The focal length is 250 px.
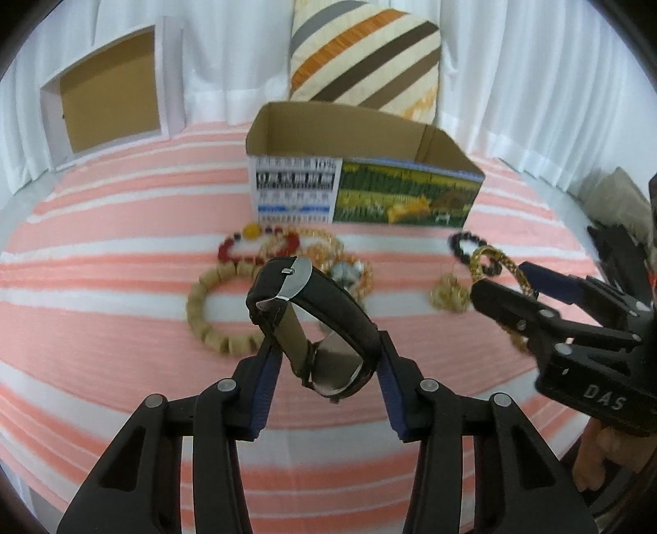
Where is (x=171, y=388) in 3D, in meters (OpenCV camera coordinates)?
(-0.107, 0.081, 0.139)

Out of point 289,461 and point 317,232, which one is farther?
point 317,232

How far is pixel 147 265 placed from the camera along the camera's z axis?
0.674 ft

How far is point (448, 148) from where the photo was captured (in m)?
0.33

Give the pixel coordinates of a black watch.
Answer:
[311,321]

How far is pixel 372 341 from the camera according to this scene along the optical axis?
92mm

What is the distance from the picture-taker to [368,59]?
411 millimetres

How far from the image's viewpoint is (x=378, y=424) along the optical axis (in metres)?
0.14

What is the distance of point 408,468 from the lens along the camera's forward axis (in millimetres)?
122

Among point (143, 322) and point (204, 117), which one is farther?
point (204, 117)

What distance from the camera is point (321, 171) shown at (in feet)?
0.74

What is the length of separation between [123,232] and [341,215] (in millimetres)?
264

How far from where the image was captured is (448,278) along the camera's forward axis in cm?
23.8

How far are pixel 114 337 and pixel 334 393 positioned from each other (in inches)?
7.37

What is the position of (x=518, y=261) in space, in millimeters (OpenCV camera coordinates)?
(275, -14, 287)

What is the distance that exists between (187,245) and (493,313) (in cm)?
26.2

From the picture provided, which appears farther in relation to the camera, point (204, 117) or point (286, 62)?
point (204, 117)

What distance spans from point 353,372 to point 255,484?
0.338ft
